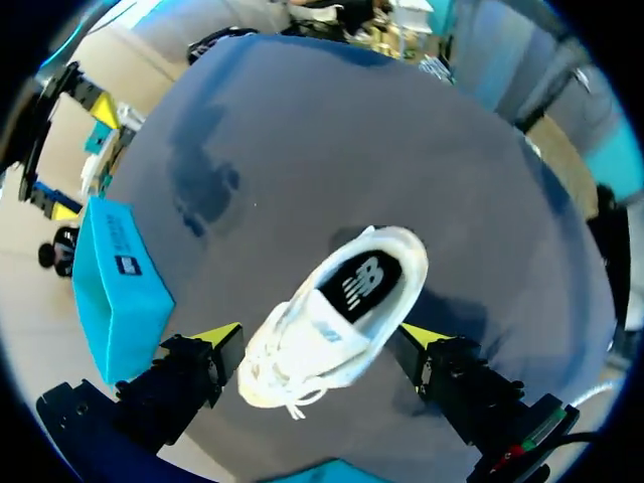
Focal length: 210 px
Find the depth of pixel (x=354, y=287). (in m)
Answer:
around 0.184 metres
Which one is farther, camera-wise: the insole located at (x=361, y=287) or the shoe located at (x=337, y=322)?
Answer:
the insole
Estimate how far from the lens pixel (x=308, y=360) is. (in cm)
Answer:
around 16.1 centimetres
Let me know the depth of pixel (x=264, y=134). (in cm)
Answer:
around 31.7 centimetres
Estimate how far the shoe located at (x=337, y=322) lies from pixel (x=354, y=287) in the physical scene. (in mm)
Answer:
around 40 millimetres
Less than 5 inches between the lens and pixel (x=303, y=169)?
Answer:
no
